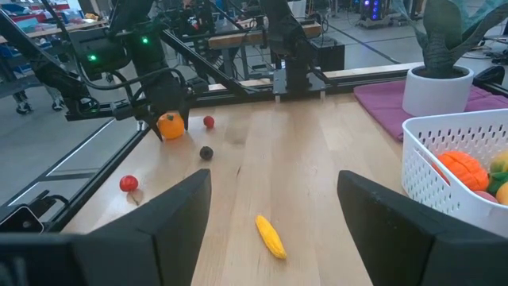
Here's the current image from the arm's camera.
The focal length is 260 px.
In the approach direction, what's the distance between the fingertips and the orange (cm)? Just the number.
39.6
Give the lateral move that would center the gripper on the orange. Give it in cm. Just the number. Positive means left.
+17.7
